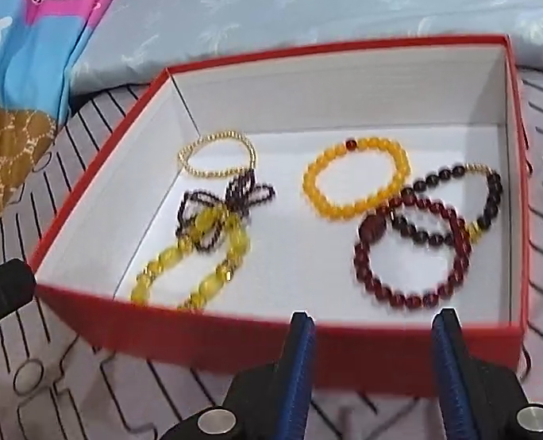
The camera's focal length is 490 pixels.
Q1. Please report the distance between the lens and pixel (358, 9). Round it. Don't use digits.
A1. Thirty-seven centimetres

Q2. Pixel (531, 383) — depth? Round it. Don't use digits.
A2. Eighteen centimetres

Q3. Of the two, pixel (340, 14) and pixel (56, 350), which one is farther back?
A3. Pixel (340, 14)

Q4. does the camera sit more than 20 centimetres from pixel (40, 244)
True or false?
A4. True

